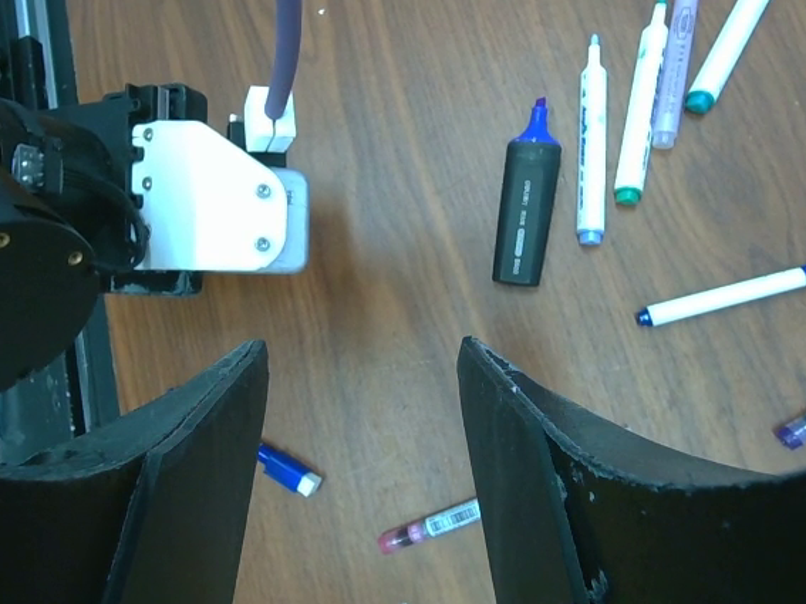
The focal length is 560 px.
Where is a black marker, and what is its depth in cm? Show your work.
Location: (533, 154)
Endpoints: (517, 283), (540, 98)
Span in the image = sqrt((540 - 517)**2 + (283 - 98)**2) = 186 px
True span ~ 9.8 cm
Distance from the camera = focal length * true span / span in the image = 560 * 9.8 / 186 = 29.5 cm
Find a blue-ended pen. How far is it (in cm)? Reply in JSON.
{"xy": [280, 466], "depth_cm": 31.1}
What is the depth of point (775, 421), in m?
0.252
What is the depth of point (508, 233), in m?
0.288
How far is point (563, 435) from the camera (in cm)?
8.2
